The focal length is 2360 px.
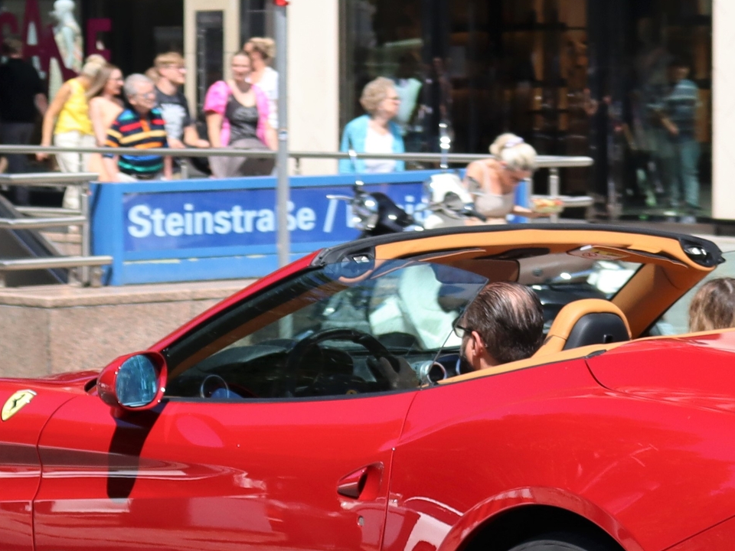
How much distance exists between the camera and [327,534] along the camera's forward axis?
514 centimetres

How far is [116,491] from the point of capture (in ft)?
18.8

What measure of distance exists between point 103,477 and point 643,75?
1774 cm

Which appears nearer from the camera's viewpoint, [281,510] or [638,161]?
[281,510]

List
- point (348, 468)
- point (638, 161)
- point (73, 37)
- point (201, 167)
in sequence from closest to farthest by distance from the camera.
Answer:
point (348, 468)
point (201, 167)
point (638, 161)
point (73, 37)

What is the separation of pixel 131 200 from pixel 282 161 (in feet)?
6.09

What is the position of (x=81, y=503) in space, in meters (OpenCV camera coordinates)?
(-0.69, 0.55, 5.81)

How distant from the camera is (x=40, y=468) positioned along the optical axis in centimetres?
594

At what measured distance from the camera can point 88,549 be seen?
5.79 m

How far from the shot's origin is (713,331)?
533 centimetres

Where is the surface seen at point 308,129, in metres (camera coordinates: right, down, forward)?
(-0.64, -1.61, 26.26)

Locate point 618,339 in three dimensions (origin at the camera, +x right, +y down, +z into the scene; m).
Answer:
(0.56, 0.14, 5.24)

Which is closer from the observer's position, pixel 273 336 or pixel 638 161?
pixel 273 336

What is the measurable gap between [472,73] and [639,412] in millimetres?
20302

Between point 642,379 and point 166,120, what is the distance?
13.8m

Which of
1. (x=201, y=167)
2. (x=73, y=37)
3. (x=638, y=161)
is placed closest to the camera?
(x=201, y=167)

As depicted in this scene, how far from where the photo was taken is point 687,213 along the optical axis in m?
22.7

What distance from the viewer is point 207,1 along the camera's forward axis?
2679 centimetres

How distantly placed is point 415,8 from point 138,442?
783 inches

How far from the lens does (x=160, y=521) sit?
558cm

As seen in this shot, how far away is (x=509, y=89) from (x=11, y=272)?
1165cm

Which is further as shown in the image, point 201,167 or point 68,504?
point 201,167

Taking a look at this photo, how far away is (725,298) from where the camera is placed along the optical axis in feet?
19.4
